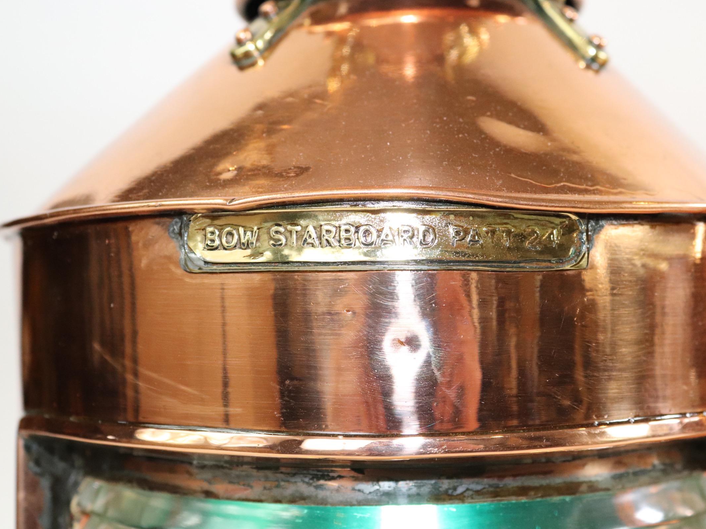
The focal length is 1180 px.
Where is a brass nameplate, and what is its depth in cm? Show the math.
Location: (383, 239)
Endpoints: (186, 239), (583, 239)
Apparent size = 583 - 186 = 397 px
Physical size ≈ 11.3 cm
Distance from the camera = focal length · physical size / apparent size = 1180 · 11.3 / 397 = 33.6 cm
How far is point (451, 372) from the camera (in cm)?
33.7
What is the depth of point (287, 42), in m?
0.414
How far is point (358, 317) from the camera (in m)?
0.336
